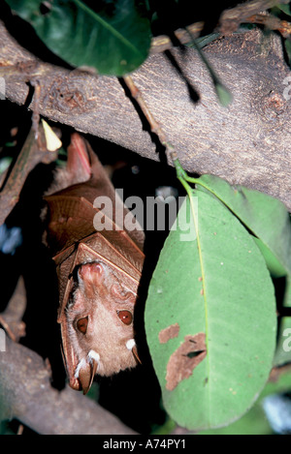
[request] How far would I have to move to get from pixel (244, 261) to the twig at (149, 116) in a straight line? Answer in a sentence.
[reply] In the real scene, pixel (244, 261) and the twig at (149, 116) are separated by 68 millimeters, point to point.
[request] I want to know how far the twig at (149, 116) is from the camera. Answer in a sentence.
[reply] In this image, the depth of the twig at (149, 116) is roughly 219 millimeters.
[request] which one is more distant pixel (244, 261) or the bat
Answer in a sentence.
[reply] Comparing the bat and pixel (244, 261), the more distant object is the bat.
[request] Is pixel (177, 7) nearer to the camera than pixel (75, 298), or the other way round? Answer in a sentence.
[reply] Out of pixel (75, 298) and pixel (177, 7), closest to the camera is pixel (177, 7).
[request] At what distance from the camera does pixel (176, 262) appear? Answer in a sentence.
[reply] The camera is separated from pixel (176, 262) by 213 millimeters.
